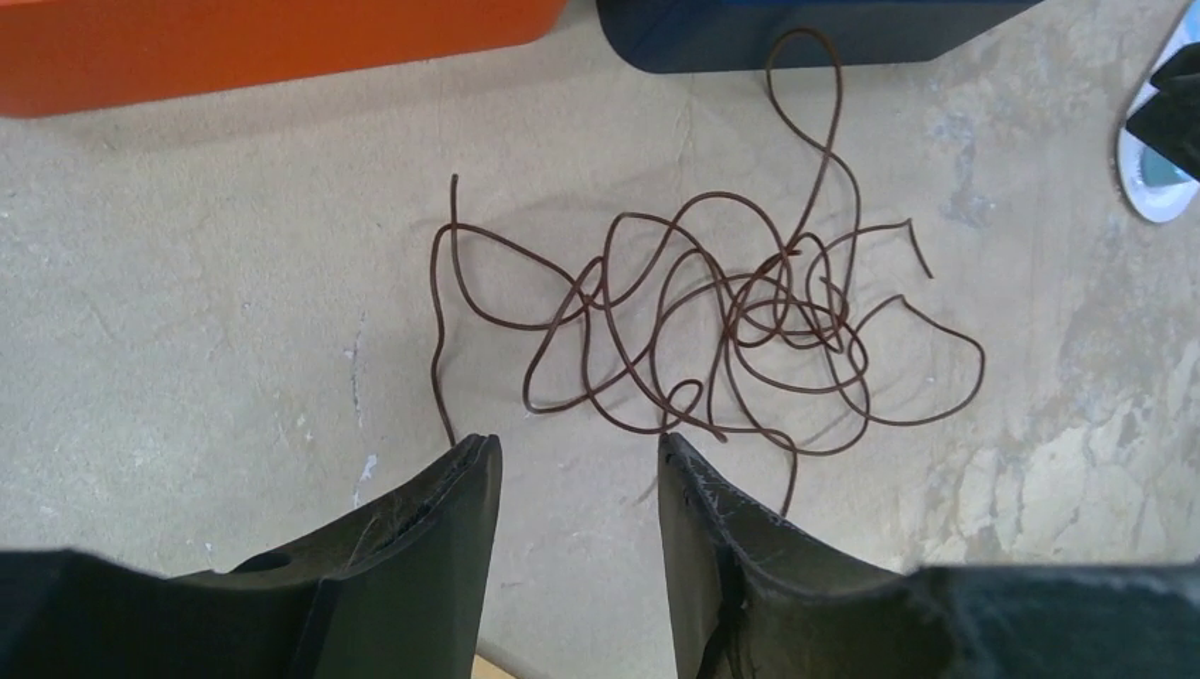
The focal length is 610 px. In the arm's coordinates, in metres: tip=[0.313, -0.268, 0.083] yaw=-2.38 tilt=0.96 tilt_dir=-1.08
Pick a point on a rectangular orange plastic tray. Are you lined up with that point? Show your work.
Rectangular orange plastic tray: at (94, 53)
Spot straight below the gripper: (515, 431)
Gap right in the picture ≈ -0.113 m
Gap up in the picture ≈ 0.095 m
Picture right, in the arm's axes = (cos(yaw), sin(yaw)) = (cos(-2.38), sin(-2.38)) = (-0.724, -0.690)
Picture up, in the arm's axes = (-sin(yaw), cos(yaw)) = (0.690, -0.724)
Move = gap right × picture right + gap up × picture up = -0.113 × (-0.724, -0.690) + 0.095 × (0.690, -0.724) = (0.147, 0.009) m
Target = tip + move = (0.313, -0.268) + (0.147, 0.009) = (0.460, -0.259) m
Length of the move = √(0.147² + 0.009²) = 0.147 m
Lined up (within 0.02 m)? 0.147 ≥ 0.02, so no
